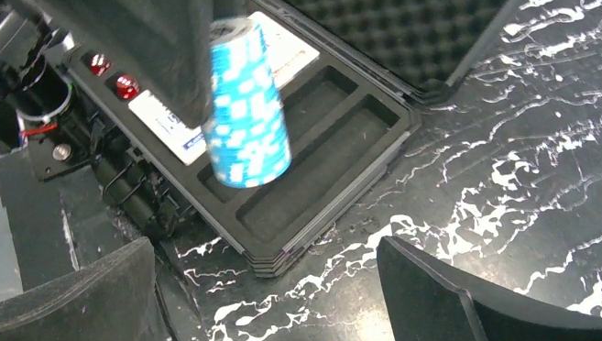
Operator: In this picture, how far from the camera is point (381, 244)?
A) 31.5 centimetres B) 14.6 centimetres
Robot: B
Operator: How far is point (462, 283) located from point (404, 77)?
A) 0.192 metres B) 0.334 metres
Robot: B
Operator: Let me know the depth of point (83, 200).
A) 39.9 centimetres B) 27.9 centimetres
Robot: A
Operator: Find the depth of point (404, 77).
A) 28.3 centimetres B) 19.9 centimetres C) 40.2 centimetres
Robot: C
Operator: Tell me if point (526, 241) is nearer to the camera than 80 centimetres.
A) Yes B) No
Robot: A
